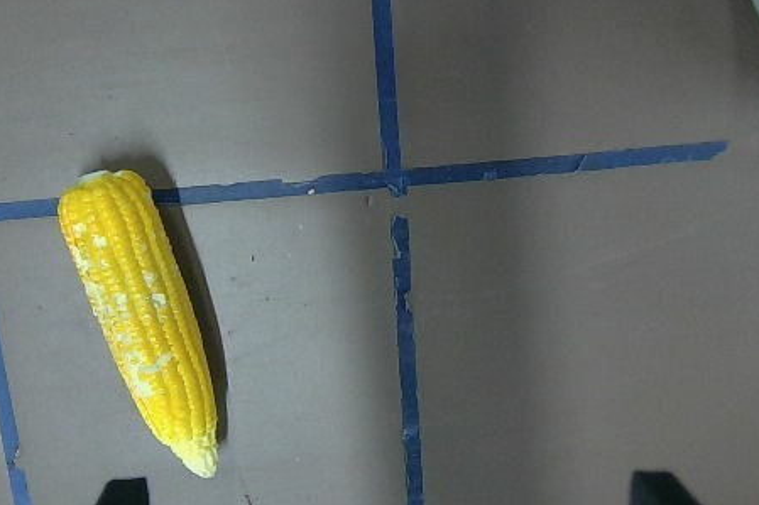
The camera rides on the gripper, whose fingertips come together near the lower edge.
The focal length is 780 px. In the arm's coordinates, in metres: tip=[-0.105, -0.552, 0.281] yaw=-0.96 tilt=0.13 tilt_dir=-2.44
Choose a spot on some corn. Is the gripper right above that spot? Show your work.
Corn: pixel (141, 318)
Going straight down, the gripper lands at: (338, 197)
Gap right in the image ≈ -0.106 m
Gap up in the image ≈ -0.058 m
Image right, in the arm's axes = (cos(yaw), sin(yaw)) = (cos(-0.96), sin(-0.96)) = (0.574, -0.819)
Image up, in the arm's axes = (-sin(yaw), cos(yaw)) = (0.819, 0.574)
Move = gap right × image right + gap up × image up = -0.106 × (0.574, -0.819) + (-0.058) × (0.819, 0.574) = (-0.108, 0.054) m
Goal = tip + move = (-0.105, -0.552) + (-0.108, 0.054) = (-0.213, -0.498) m
Distance to move = √((-0.108)² + 0.054²) = 0.121 m
Lined up (within 0.02 m)? 0.121 ≥ 0.02, so no
